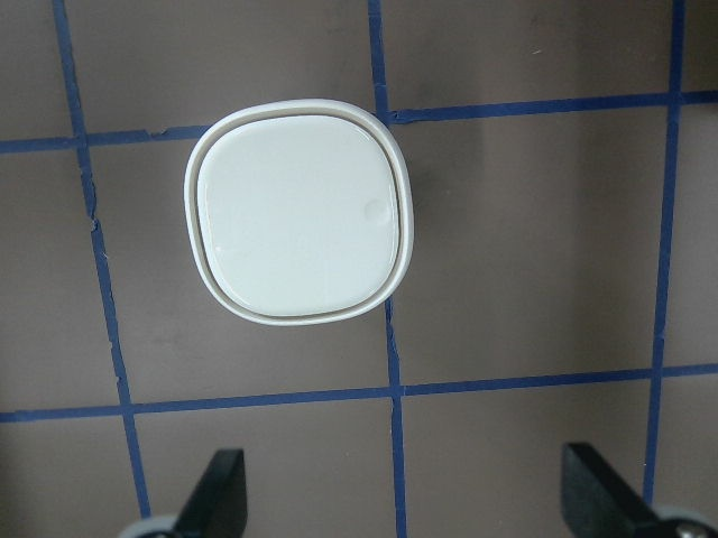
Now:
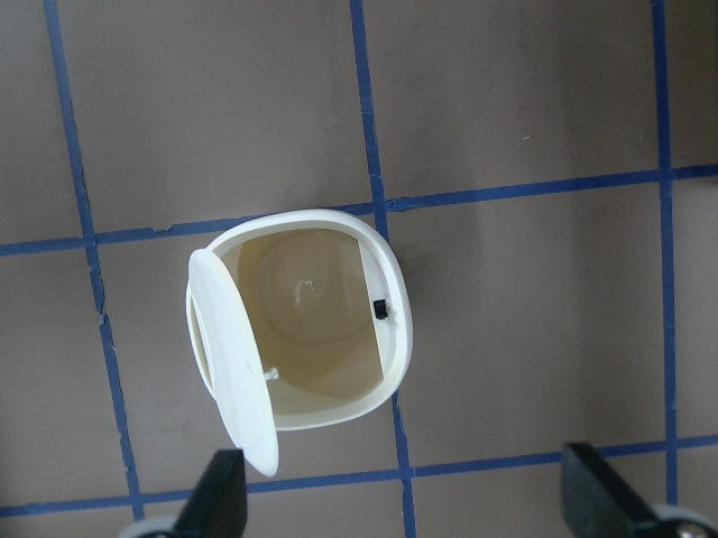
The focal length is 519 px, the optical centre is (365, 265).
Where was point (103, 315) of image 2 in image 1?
[95, 221]
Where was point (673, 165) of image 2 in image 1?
[683, 89]
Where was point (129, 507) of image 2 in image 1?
[119, 416]
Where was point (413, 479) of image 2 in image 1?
[403, 398]
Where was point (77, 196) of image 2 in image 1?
[68, 93]
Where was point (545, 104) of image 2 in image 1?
[559, 18]
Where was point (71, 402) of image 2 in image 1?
[61, 309]
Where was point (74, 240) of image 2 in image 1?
[64, 140]
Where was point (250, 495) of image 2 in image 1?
[241, 408]
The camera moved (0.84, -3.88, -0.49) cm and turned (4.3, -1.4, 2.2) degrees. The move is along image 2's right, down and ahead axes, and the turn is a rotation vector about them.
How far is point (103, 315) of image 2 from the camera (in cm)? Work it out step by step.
Match in image 1: (95, 221)
Lens distortion: small
Without the rotation = (95, 221) rotated by (-4.3, 1.4, -2.2) degrees = (111, 270)
Shift in y = 270 - 315 = -45 px
Pixels from centre = 270 - 265 = 5 px
Depth = (focal length * move down - pixels from centre * move ahead) / shift = (519 * (-3.88) - 5 * (-0.49)) / (-45) = (-2013.72 - (-2.45)) / (-45) = -2011.27 / (-45) = 44.7 cm
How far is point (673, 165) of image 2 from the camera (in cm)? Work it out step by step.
Match in image 1: (683, 89)
Lens distortion: small
Without the rotation = (683, 89) rotated by (-4.3, 1.4, -2.2) degrees = (687, 117)
Shift in y = 117 - 165 = -48 px
Pixels from centre = 117 - 265 = -148 px
Depth = (focal length * move down - pixels from centre * move ahead) / shift = (519 * (-3.88) - (-148) * (-0.49)) / (-48) = (-2013.72 - 72.52) / (-48) = -2086.24 / (-48) = 43.5 cm
